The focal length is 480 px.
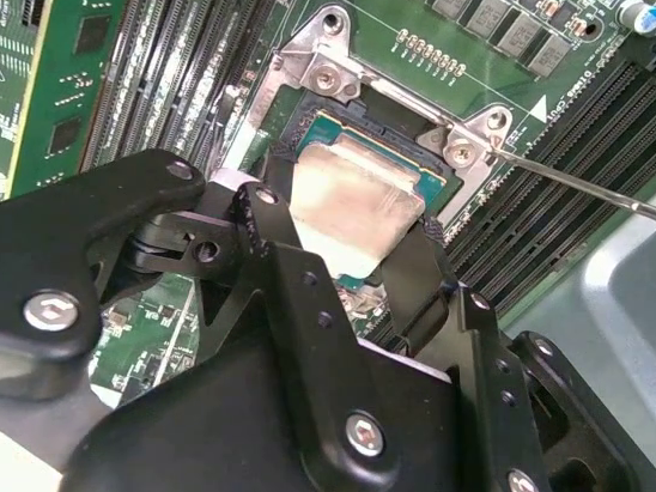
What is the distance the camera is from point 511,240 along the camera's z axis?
0.543ft

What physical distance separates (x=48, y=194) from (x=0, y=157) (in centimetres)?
9.5

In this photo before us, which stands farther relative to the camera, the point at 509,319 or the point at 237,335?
the point at 509,319

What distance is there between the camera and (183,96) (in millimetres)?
135

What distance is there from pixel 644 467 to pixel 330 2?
0.408 ft

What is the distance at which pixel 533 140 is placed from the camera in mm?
145

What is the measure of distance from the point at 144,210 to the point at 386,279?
0.085 m

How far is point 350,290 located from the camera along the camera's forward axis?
17.3 centimetres

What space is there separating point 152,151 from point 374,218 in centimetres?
7.0

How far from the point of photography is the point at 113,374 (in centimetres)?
21.4

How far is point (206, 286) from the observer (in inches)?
4.19

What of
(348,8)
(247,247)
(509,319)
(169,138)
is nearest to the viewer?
(247,247)

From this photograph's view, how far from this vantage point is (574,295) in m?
0.173

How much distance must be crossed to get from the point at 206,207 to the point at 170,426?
0.059 metres

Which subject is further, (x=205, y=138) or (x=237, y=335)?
(x=205, y=138)

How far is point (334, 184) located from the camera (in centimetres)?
14.0

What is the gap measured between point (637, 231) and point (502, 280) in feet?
0.153

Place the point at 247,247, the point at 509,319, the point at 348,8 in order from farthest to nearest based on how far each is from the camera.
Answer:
the point at 509,319 → the point at 348,8 → the point at 247,247

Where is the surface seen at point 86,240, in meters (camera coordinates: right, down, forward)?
(-0.038, -0.001, 0.073)

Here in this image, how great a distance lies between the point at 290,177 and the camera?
5.04 inches

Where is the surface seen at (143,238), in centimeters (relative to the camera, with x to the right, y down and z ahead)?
(-3.8, -0.1, 9.6)

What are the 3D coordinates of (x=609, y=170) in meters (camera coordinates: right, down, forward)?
(0.088, -0.024, 0.149)

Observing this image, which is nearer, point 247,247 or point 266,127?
point 247,247
